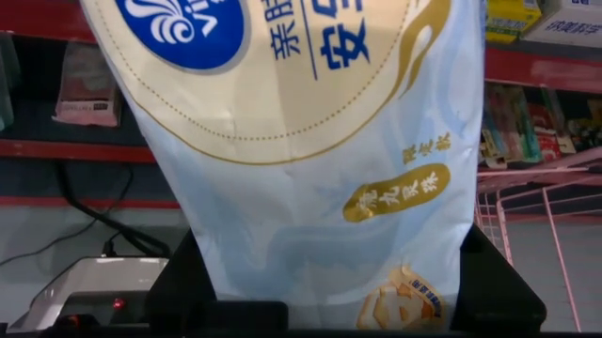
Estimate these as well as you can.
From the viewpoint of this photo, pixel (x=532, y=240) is 132 cm away.
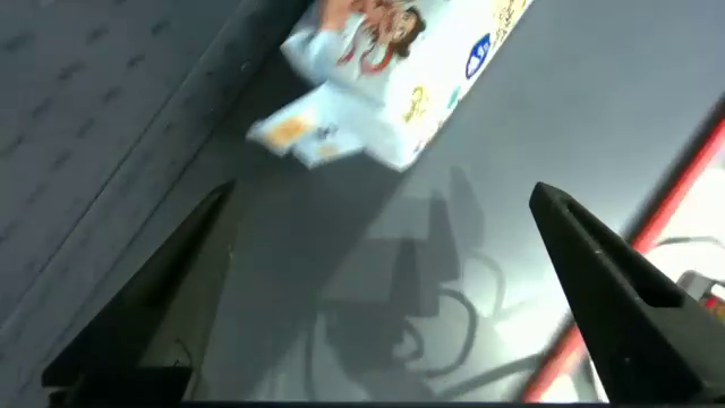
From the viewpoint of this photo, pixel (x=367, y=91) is 17 cm away.
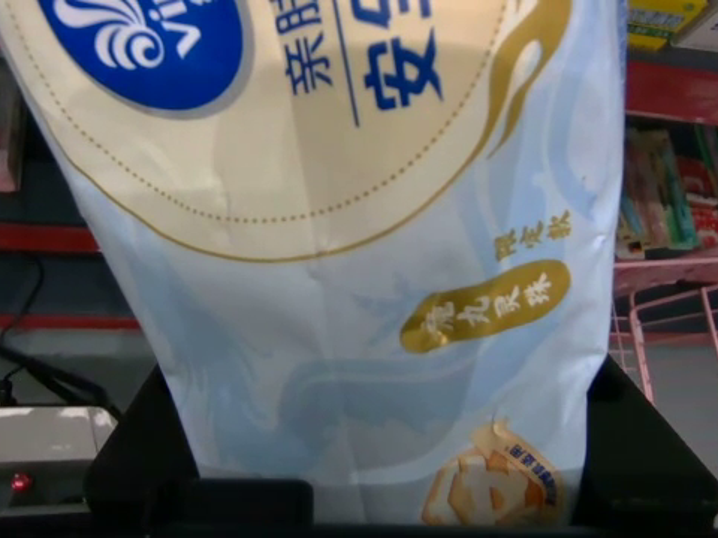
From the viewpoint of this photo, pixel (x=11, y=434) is 85 cm away.
